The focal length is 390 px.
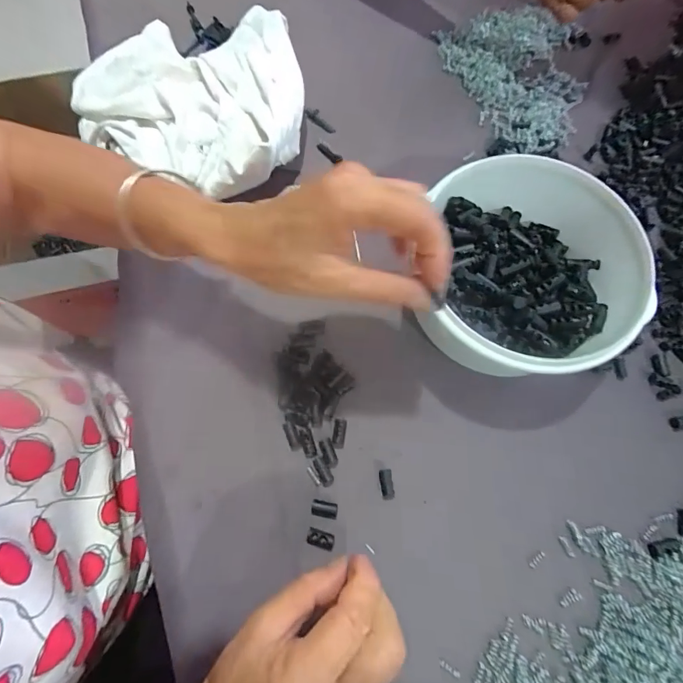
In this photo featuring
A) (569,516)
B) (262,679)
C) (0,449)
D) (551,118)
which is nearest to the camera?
(262,679)

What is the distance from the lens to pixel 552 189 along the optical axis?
0.299 m

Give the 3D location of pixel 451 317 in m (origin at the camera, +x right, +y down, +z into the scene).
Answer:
(0.070, -0.016, 0.246)

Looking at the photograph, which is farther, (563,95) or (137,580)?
(563,95)

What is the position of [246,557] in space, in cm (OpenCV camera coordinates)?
(-6.6, 15.0, 26.9)

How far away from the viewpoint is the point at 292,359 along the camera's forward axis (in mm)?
311

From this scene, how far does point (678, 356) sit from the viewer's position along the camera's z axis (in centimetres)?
31.8

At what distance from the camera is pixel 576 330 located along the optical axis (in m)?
0.284

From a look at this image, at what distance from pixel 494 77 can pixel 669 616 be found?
0.476 m

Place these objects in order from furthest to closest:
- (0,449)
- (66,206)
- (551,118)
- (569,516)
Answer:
(551,118) → (569,516) → (66,206) → (0,449)

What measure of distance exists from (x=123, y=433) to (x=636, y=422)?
418mm

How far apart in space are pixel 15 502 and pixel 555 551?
0.345 m

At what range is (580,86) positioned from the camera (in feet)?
1.316

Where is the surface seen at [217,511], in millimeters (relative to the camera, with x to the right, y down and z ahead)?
(-90, 125, 282)

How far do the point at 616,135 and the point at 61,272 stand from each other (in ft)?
2.387

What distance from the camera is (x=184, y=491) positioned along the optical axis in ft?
0.941

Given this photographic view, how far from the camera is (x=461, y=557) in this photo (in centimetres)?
27.7

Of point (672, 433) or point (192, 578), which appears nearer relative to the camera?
point (192, 578)

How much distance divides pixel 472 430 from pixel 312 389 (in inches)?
5.07

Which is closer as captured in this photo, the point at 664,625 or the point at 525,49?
the point at 664,625

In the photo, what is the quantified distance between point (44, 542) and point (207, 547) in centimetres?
9.6

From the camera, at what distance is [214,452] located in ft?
0.980

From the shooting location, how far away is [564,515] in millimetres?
279
